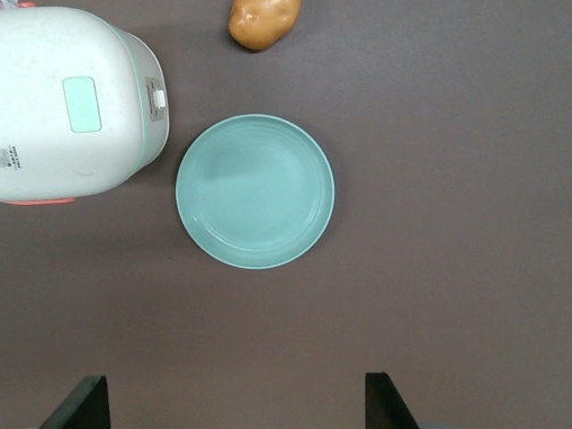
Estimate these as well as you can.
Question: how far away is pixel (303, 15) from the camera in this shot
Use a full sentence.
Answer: The distance from the camera to pixel (303, 15) comes out to 51.0 cm.

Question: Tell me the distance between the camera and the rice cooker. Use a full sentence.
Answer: The rice cooker appears at a camera distance of 34.8 cm.

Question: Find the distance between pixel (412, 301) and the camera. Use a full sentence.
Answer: The distance from the camera to pixel (412, 301) comes out to 60.7 cm.

